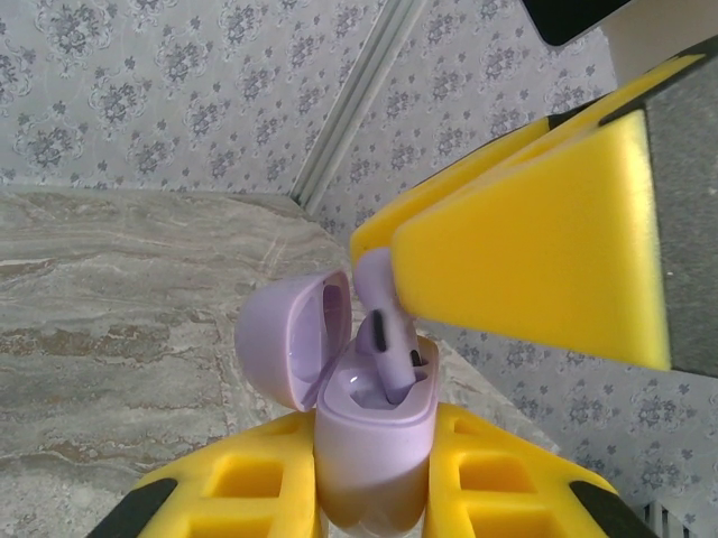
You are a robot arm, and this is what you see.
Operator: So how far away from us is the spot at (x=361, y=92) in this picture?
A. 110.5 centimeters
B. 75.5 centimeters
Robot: B.
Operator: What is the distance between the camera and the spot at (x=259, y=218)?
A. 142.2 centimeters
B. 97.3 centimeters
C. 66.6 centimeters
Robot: C.
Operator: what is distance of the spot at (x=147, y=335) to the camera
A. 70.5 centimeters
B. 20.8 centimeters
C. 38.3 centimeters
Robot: C.
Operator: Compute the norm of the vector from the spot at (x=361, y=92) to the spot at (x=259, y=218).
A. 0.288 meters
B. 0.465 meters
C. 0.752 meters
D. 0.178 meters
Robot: A.
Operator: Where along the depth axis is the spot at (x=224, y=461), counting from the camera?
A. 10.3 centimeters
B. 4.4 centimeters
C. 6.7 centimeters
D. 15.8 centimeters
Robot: C.
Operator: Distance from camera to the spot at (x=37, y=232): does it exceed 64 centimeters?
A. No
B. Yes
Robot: A.
